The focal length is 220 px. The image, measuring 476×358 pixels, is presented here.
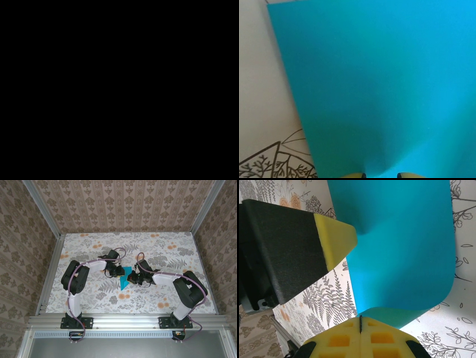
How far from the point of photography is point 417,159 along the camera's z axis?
10.5 cm

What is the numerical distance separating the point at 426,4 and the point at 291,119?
64 mm

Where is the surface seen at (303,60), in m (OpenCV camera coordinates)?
(-0.016, -0.009, 0.069)

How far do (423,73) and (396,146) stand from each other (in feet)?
0.113

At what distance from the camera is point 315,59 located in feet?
0.231

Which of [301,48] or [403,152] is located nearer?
[301,48]

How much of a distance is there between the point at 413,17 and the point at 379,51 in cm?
1.9

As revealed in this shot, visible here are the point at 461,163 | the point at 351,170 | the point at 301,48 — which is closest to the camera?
the point at 301,48

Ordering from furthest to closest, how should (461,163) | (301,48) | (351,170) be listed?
(461,163) → (351,170) → (301,48)

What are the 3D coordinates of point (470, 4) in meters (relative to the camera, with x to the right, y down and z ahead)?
(0.049, -0.037, 0.092)

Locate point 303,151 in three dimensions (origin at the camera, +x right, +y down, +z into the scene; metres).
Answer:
(-0.019, 0.022, 0.078)

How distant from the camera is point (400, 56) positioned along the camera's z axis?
84 millimetres

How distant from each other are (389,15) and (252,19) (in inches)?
1.67

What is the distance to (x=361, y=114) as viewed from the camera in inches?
3.29

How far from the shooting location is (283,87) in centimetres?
6.9

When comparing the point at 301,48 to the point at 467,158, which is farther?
the point at 467,158

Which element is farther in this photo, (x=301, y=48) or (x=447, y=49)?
(x=447, y=49)

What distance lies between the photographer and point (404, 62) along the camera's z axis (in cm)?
8.6

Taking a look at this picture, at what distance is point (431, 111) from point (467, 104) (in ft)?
0.087

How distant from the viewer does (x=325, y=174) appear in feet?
0.275

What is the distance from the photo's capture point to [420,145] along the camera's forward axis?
10.3cm

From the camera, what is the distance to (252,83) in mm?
65

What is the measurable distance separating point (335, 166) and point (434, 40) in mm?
65
